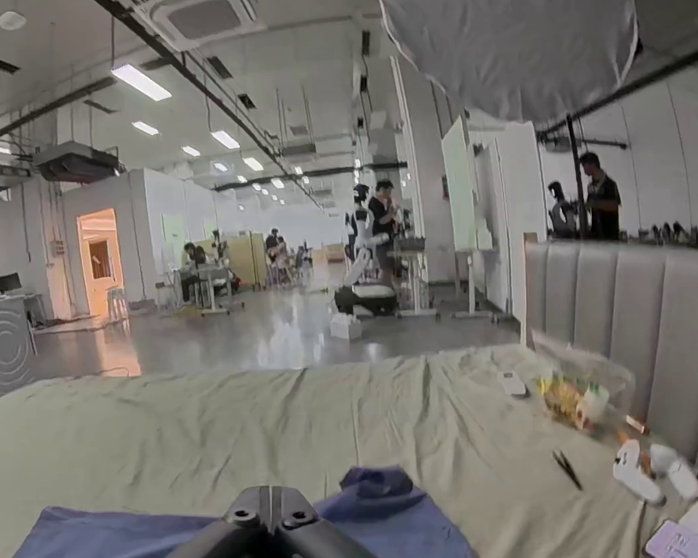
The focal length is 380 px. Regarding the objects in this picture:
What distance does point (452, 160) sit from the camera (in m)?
4.562

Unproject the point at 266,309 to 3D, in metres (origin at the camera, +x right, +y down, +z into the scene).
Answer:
(-1.222, 0.446, 5.533)

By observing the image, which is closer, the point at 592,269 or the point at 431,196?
the point at 592,269

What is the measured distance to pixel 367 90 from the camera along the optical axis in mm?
7398

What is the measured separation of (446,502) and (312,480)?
9.04 inches

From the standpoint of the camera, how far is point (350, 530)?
447mm

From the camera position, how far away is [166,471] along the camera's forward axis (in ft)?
1.944

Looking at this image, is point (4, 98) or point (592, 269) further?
point (4, 98)

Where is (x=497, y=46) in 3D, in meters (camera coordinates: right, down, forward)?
(0.517, -0.765, 1.067)

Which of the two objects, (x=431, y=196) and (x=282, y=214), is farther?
(x=282, y=214)

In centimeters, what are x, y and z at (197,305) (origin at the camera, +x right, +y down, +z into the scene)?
(-264.4, 43.0, 624.5)

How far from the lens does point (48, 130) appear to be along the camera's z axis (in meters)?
5.987

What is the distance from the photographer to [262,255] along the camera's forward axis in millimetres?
7362

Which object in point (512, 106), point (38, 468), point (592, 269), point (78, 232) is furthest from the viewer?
point (78, 232)

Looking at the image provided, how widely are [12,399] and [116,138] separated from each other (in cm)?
815.6

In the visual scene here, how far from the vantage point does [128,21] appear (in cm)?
297.2

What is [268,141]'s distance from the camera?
793.7cm

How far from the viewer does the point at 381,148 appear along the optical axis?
7626 mm

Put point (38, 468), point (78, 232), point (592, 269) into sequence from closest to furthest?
point (38, 468) < point (592, 269) < point (78, 232)

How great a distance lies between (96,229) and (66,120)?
2552 millimetres

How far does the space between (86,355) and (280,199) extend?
5.037 metres

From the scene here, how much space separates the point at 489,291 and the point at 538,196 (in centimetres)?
186.8

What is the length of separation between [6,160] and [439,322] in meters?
8.404
